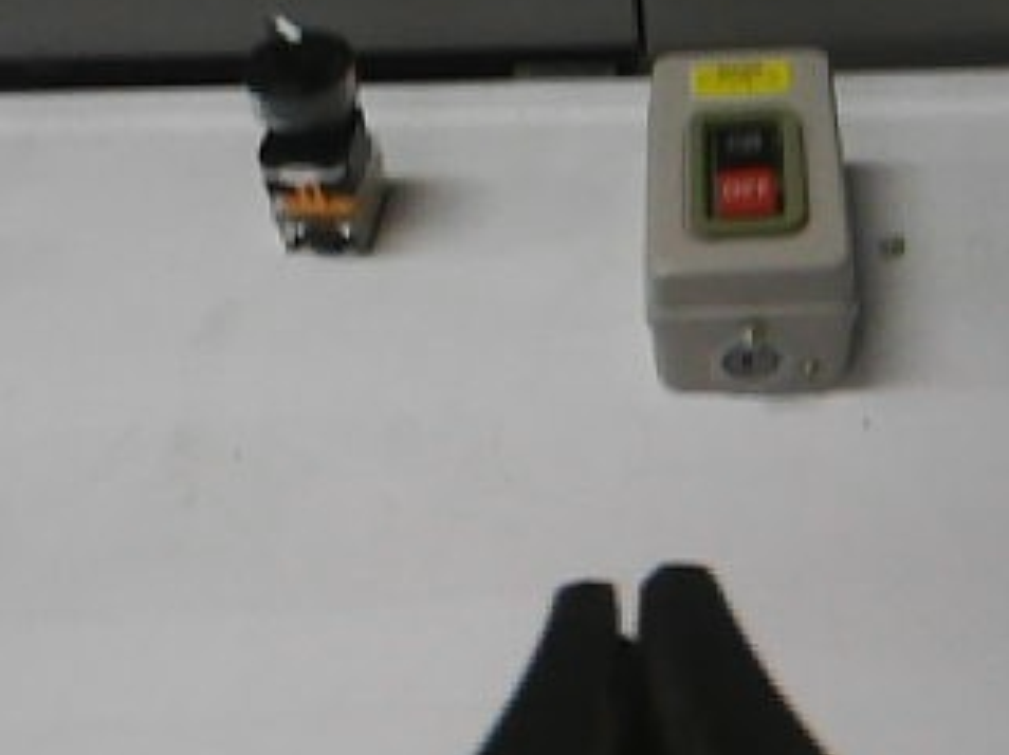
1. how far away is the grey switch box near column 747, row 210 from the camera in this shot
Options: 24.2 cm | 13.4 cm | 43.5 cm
43.5 cm
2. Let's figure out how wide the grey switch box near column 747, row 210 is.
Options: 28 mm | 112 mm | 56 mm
56 mm
